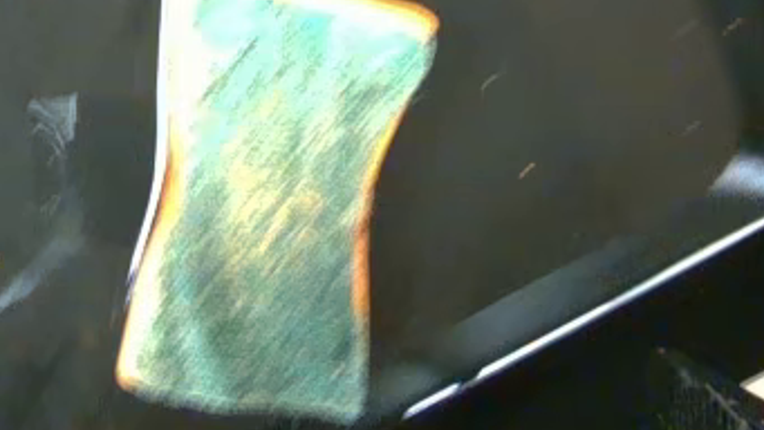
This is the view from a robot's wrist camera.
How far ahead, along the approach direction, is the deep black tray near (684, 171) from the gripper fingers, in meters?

0.100

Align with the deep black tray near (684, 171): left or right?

right

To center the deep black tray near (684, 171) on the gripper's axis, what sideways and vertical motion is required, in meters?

right by 0.110, then down by 0.021

